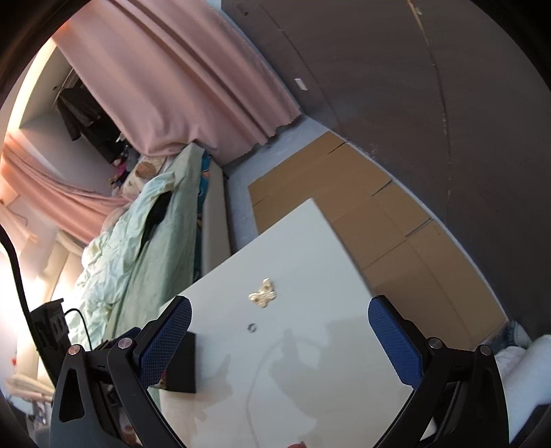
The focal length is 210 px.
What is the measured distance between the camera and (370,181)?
83.2cm

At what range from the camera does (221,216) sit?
3.586ft

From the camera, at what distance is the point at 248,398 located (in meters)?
0.21

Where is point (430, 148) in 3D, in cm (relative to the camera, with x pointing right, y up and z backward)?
(39.5, 22.9, -40.8)

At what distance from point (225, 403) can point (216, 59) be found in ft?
5.39

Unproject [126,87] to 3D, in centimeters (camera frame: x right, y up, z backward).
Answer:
(-105.4, 104.6, -90.7)

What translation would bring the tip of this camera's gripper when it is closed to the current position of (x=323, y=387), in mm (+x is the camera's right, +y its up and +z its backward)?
(46, -120, -48)

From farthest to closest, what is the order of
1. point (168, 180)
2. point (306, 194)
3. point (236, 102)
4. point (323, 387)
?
point (236, 102)
point (306, 194)
point (168, 180)
point (323, 387)

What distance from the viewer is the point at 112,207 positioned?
4.990 ft

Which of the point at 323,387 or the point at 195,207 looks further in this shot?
the point at 195,207

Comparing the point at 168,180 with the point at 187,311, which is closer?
the point at 187,311

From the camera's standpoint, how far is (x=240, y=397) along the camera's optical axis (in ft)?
0.72

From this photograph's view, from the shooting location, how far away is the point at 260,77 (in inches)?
45.76

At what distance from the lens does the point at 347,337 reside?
0.20 m

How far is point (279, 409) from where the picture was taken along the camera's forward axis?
18.5 cm

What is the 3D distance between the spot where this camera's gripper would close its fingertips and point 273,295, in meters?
0.16

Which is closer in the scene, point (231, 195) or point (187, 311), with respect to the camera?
point (187, 311)

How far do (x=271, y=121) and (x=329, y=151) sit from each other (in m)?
0.62

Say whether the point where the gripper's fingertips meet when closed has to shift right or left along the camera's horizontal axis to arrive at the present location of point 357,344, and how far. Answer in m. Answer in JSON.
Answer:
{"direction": "right", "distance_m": 0.079}

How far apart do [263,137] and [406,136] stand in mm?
1205

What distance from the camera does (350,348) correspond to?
18.5 cm

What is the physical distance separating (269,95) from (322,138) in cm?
51.5

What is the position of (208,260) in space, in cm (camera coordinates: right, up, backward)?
(-26.1, -8.4, -76.2)

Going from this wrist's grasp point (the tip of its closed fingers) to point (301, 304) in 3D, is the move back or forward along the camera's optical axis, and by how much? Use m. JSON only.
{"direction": "forward", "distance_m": 0.120}

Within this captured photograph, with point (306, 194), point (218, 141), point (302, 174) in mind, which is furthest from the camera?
point (218, 141)

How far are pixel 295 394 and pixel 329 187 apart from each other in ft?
2.95

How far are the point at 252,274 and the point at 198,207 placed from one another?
750mm
